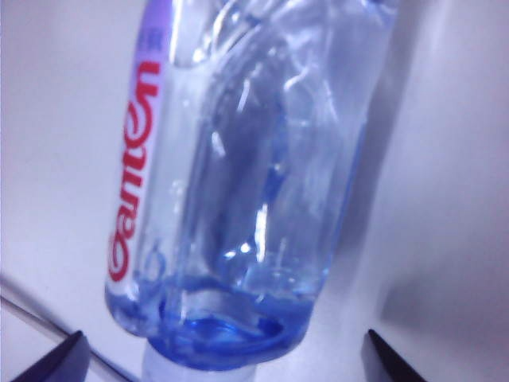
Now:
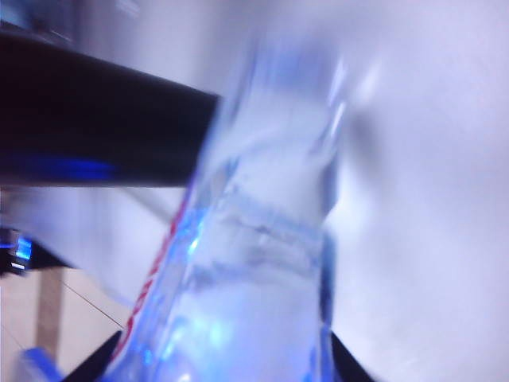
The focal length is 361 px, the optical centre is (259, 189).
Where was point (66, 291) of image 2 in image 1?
out of view
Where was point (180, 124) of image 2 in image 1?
out of view
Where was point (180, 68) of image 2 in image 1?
out of view
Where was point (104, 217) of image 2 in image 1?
out of view
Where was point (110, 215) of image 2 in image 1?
out of view
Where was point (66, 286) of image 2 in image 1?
out of view
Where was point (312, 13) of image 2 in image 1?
out of view
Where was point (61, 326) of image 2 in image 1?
out of view
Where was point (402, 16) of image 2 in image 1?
out of view
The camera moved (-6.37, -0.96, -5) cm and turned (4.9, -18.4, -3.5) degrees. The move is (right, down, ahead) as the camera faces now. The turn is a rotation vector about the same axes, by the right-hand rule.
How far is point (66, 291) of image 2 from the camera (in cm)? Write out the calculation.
Same point in image 1: out of view, so can't triangulate
Estimated depth: about 164.9 cm
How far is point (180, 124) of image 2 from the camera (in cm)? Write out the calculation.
Same point in image 1: out of view, so can't triangulate
Estimated depth: about 19.5 cm
